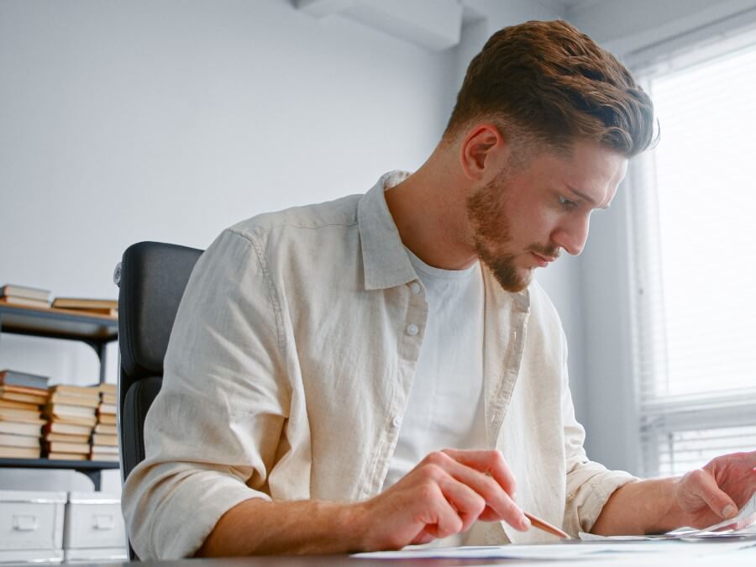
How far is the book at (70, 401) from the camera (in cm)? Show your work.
Edge pixels: (49, 399), (99, 401)
True size ≈ 13.5 cm
Apparent size = √((99 − 49)² + (401 − 399)²) = 50 px
Focal length ≈ 940 px
Depth = focal length × true size ÷ apparent size = 940 × 13.5 ÷ 50 = 253.8 cm
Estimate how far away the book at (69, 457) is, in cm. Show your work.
Edge pixels: (45, 455), (88, 457)
True size ≈ 11.4 cm
Apparent size = √((88 − 45)² + (457 − 455)²) = 43 px
Depth = focal length × true size ÷ apparent size = 940 × 11.4 ÷ 43 = 249.2 cm
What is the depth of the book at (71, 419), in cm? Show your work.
Edge pixels: (47, 419), (97, 420)
True size ≈ 13.4 cm
Apparent size = √((97 − 47)² + (420 − 419)²) = 50 px
Depth = focal length × true size ÷ apparent size = 940 × 13.4 ÷ 50 = 251.9 cm
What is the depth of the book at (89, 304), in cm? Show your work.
Edge pixels: (51, 302), (117, 305)
True size ≈ 18.4 cm
Apparent size = √((117 − 51)² + (305 − 302)²) = 66 px
Depth = focal length × true size ÷ apparent size = 940 × 18.4 ÷ 66 = 262.1 cm
